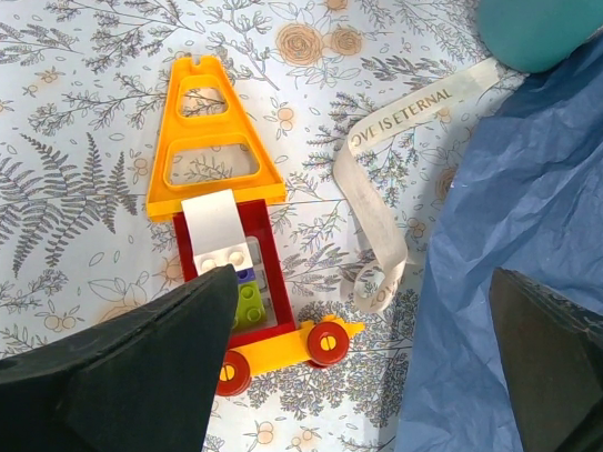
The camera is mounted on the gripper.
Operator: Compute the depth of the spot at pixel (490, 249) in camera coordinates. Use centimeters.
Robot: ~34.9 centimeters
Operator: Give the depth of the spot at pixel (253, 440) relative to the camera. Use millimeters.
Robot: ~347 millimeters
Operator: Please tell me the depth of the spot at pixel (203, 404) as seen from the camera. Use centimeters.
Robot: ~12.8 centimeters
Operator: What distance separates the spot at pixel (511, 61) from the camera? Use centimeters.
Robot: ~40.7 centimeters
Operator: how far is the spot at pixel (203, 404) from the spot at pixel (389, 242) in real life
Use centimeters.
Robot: ~27.0 centimeters
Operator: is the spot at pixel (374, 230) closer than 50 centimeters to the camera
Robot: Yes
